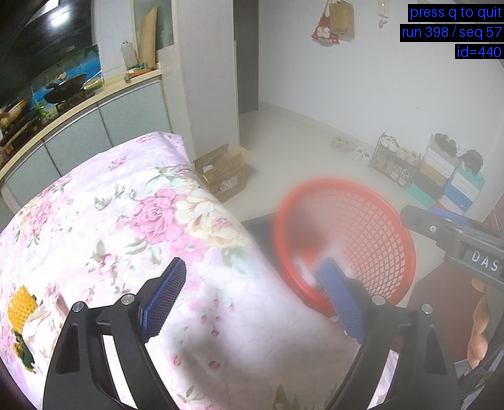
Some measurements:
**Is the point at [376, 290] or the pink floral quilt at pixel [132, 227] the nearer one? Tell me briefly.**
Should be the pink floral quilt at pixel [132, 227].

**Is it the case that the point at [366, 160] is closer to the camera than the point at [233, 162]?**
No.

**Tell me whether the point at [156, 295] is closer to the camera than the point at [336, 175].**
Yes.

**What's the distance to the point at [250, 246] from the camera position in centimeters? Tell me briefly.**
Looks like 19.6 centimeters.

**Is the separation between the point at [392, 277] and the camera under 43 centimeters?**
Yes.

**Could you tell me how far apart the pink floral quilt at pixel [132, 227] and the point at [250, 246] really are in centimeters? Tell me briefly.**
Roughly 14.1 centimeters in a straight line.

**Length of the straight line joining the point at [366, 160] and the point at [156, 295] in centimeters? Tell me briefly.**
Close to 173.1 centimeters.

